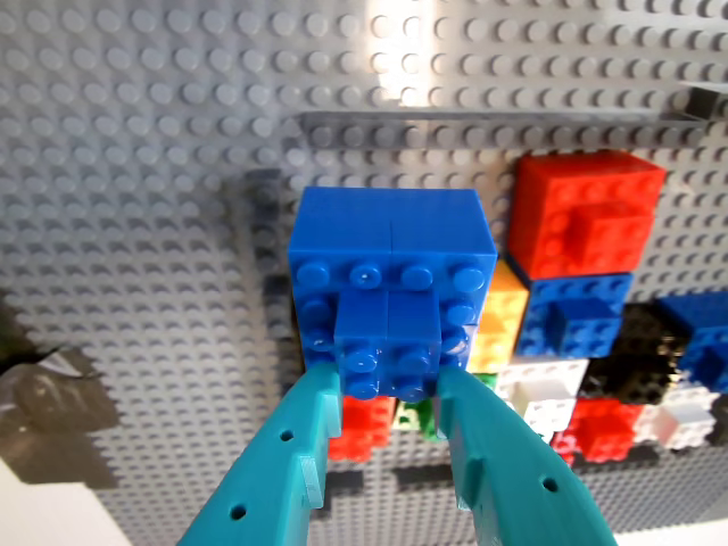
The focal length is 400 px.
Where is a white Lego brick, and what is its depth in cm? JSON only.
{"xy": [684, 425], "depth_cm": 14.8}
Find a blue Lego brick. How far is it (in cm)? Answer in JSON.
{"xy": [582, 330], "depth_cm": 11.1}
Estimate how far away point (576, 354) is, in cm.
11.6
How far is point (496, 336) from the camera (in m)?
0.113
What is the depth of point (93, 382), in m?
0.146
